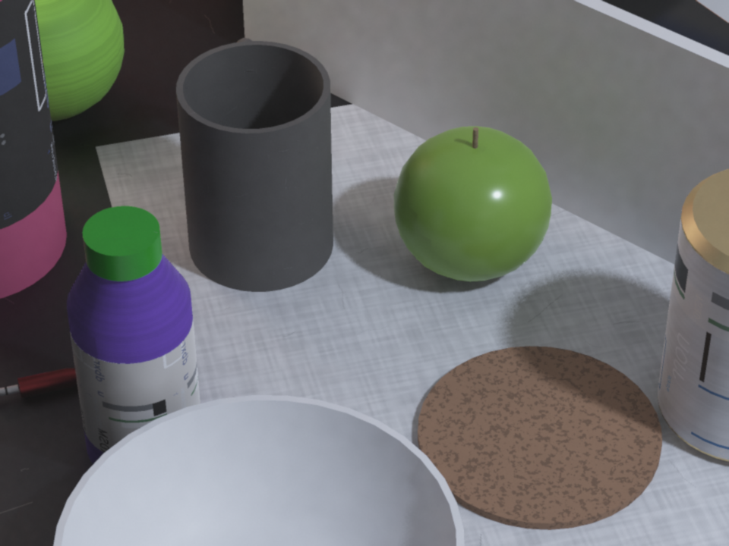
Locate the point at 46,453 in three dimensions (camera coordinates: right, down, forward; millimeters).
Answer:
(-135, 77, 856)

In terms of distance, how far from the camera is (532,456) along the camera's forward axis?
0.849 m

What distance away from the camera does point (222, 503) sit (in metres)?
0.817

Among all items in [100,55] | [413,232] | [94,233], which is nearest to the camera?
[94,233]

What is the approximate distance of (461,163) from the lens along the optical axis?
2.944 ft

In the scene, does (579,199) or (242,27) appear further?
(242,27)

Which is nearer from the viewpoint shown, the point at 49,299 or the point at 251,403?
the point at 251,403

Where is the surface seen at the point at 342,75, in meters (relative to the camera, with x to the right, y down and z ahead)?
(-0.011, -0.101, 1.032)

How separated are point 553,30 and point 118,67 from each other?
23.3 cm

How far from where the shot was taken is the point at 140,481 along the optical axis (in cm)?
80.2

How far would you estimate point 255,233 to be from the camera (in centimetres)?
90.7

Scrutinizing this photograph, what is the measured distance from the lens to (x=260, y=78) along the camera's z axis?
93.1cm

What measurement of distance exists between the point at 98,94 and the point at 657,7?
30.5 cm

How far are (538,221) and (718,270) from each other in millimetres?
137

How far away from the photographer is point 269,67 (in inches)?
36.46

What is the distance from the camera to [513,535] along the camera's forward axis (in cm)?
82.2

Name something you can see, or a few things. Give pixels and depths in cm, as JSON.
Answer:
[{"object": "bottle", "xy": [129, 329], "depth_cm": 78.6}]

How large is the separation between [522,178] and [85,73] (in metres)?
0.234
